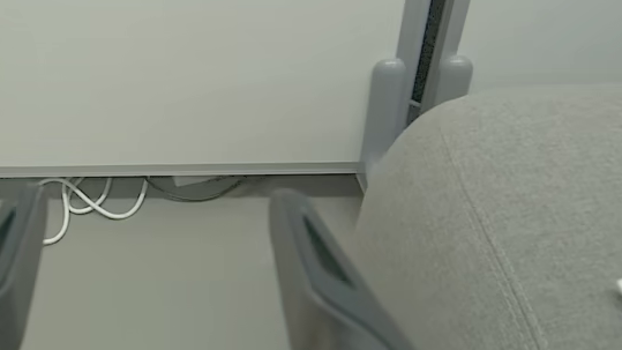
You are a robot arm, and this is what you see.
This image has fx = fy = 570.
Determine whether pixel 461,259 is located at a distance greater than 20cm from the camera.
Answer:
Yes.
Can you tell how far pixel 574,179 is from the camera (centimetres)? Round it. Tell me briefly.
Answer:
Close to 38cm.
What is the distance between the camera and pixel 54,258 (centimetres)? Round it. Tell me briefly.
Answer:
Close to 74cm.
What's the depth of pixel 91,43 in this frame (centimetres)? Round it. Tell me briefly.
Answer:
Roughly 68cm from the viewpoint.
